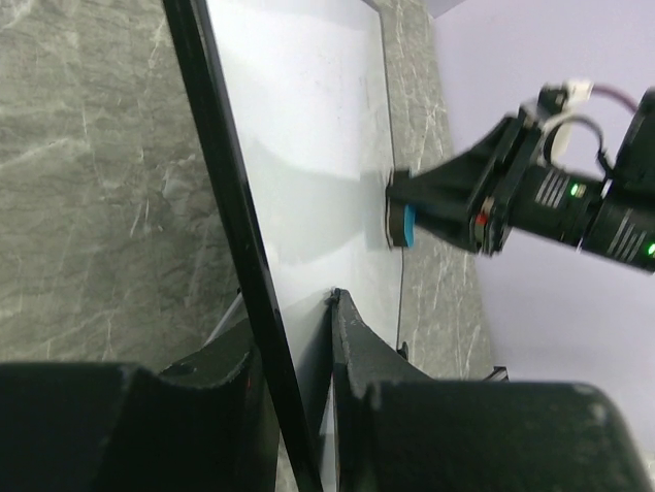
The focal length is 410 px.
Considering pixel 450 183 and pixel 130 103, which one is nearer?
pixel 130 103

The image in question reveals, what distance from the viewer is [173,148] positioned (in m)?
0.308

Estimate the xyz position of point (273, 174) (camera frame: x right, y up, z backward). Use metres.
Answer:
(-0.013, 0.017, -0.097)

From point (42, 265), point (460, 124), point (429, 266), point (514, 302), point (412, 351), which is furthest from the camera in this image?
point (460, 124)

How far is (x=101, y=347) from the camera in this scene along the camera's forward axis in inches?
9.67

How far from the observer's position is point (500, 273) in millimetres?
751

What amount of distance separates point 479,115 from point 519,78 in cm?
8.8

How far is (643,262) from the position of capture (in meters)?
0.280

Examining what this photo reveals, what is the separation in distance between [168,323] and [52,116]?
15.1cm

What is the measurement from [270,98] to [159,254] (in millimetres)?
219

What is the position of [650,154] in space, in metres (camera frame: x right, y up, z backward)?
(0.205, 0.058, -0.255)

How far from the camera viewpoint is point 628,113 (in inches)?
24.50

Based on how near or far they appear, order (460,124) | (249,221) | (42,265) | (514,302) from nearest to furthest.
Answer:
(249,221)
(42,265)
(514,302)
(460,124)

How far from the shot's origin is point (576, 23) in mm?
666

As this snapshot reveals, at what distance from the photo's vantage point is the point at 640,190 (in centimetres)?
27.5

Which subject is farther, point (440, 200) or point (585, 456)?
point (440, 200)

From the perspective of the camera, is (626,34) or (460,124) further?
(460,124)

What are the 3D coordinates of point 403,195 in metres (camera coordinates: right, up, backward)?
(0.065, 0.043, -0.347)

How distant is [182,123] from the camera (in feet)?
1.041

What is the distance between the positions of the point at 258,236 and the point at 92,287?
0.716 feet

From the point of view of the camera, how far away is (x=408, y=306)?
530 millimetres

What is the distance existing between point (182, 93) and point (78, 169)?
109mm

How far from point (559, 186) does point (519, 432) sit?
318 mm
